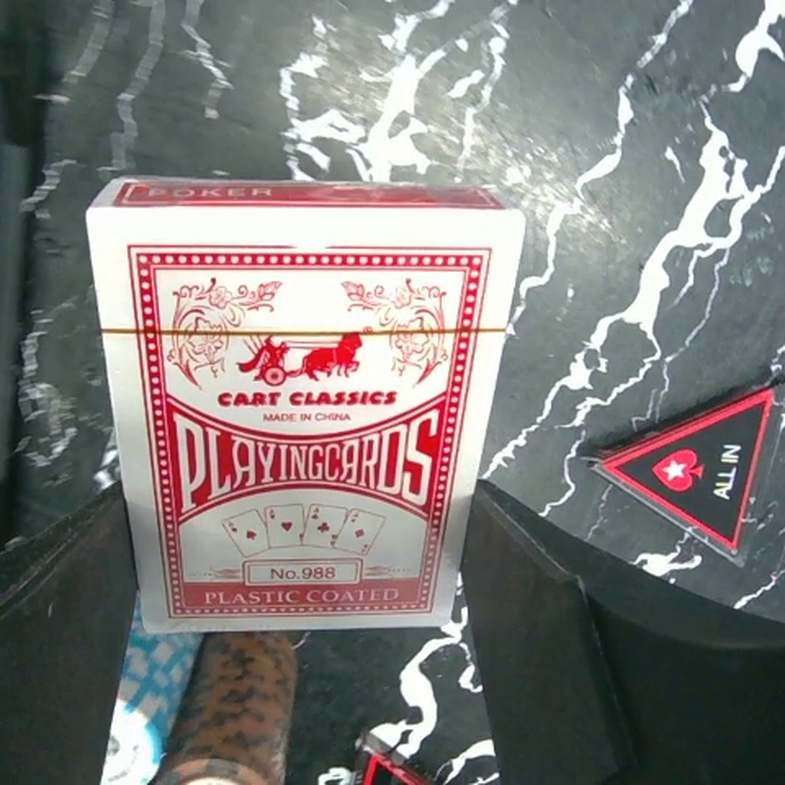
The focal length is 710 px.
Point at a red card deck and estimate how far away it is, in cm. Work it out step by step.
Position in the image: (305, 409)
Edge pixels: (113, 405), (489, 405)
Apparent size = 489 - 113 = 376 px
Physical size ≈ 6.4 cm
Depth = focal length × physical size / apparent size = 710 × 6.4 / 376 = 12.1 cm
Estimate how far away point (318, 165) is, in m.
0.22
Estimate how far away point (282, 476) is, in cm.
12.8
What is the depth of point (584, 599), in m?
0.08
